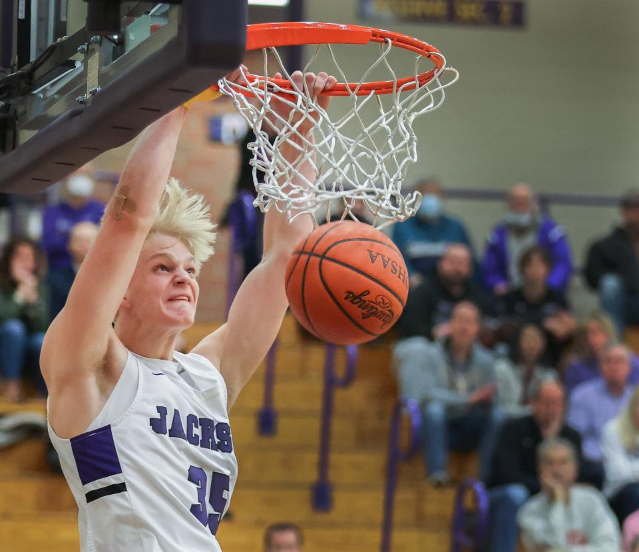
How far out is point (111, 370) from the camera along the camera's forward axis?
15.5 ft

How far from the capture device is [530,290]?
14389 millimetres

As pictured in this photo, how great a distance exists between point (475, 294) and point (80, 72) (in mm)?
9775

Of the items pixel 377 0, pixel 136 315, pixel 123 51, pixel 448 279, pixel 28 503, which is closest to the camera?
pixel 123 51

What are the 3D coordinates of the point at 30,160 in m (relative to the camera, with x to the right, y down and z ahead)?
(-0.67, -0.27, 4.48)

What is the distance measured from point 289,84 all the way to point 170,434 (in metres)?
1.26

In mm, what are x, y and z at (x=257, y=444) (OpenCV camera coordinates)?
(-400, 1083, 12419)

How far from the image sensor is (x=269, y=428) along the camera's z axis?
41.2 feet

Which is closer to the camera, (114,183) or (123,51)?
(123,51)

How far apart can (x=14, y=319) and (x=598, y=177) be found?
8261 mm

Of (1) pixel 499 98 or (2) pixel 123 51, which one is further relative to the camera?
(1) pixel 499 98

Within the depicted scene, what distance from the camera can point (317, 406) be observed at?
1313 cm

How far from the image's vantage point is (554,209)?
1854cm

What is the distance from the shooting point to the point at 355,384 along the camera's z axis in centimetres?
1349

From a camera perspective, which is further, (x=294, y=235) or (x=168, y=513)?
(x=294, y=235)

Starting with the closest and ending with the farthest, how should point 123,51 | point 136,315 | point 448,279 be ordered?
1. point 123,51
2. point 136,315
3. point 448,279

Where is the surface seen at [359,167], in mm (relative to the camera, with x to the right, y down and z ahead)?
(118, -322, 5752)

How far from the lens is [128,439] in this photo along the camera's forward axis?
4.66m

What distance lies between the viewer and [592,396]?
487 inches

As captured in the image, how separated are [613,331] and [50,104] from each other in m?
9.17

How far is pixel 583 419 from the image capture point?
12.3 m

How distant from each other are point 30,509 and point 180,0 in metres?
7.92

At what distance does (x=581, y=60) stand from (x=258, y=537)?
8.81m
